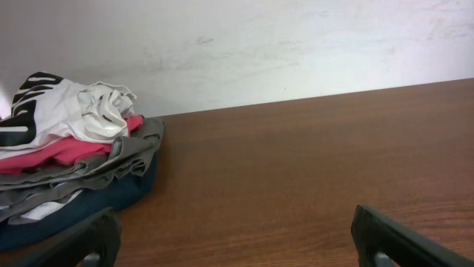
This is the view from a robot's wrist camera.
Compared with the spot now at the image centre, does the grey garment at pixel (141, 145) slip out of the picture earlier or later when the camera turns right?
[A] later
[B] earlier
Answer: B
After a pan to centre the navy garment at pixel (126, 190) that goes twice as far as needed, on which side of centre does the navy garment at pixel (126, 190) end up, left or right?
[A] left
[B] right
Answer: B
